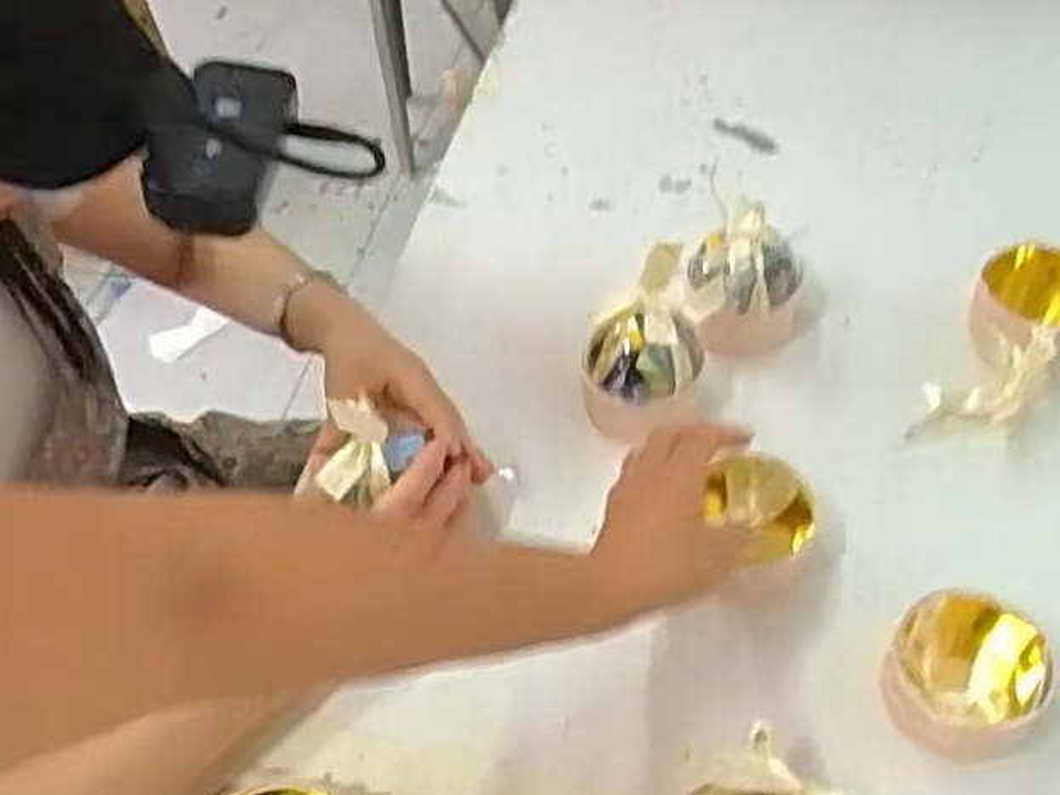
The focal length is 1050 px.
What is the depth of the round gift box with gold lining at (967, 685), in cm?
57.8
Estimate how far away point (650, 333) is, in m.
0.65
